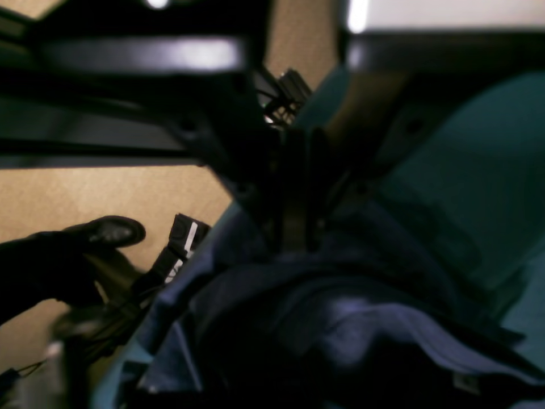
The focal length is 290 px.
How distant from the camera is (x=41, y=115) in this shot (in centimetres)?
15.8

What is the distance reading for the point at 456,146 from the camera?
0.192 m

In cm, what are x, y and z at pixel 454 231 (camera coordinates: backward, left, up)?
(-19.9, -12.7, -1.9)

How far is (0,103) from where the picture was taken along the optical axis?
0.138m

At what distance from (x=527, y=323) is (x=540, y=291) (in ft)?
0.078

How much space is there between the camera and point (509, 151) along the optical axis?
7.33 inches

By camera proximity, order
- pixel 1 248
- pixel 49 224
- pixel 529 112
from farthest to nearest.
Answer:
pixel 49 224 → pixel 1 248 → pixel 529 112

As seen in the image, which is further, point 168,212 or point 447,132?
point 168,212

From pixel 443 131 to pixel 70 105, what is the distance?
22.0 centimetres

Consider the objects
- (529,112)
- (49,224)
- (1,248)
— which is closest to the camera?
(529,112)

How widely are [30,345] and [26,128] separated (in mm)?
1549

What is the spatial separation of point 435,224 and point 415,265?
49mm

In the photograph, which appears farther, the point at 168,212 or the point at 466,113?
the point at 168,212

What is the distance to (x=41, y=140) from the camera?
16.9 centimetres

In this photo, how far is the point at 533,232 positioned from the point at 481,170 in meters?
0.053

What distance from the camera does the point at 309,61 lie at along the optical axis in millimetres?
929

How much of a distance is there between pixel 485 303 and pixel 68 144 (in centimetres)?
28.2

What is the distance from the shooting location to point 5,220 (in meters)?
1.242

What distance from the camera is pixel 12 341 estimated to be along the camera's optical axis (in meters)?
1.336

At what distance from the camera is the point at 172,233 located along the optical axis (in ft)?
3.522

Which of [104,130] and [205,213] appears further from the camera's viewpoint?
[205,213]

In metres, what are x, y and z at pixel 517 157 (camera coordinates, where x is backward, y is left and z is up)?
(-0.186, -0.160, 0.031)

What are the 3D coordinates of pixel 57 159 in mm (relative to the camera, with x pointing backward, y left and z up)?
(-185, 121, 25)
